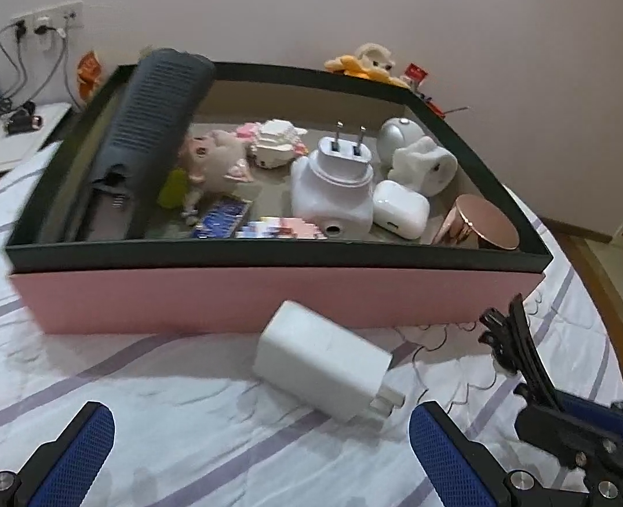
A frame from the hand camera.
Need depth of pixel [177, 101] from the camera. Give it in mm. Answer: around 167 millimetres
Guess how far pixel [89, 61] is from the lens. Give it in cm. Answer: around 77.0 centimetres
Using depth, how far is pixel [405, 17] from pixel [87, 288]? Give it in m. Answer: around 1.233 metres
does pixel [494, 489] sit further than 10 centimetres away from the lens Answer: no
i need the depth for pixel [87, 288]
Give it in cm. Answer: around 12.2 centimetres
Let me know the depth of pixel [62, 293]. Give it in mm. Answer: around 121 millimetres
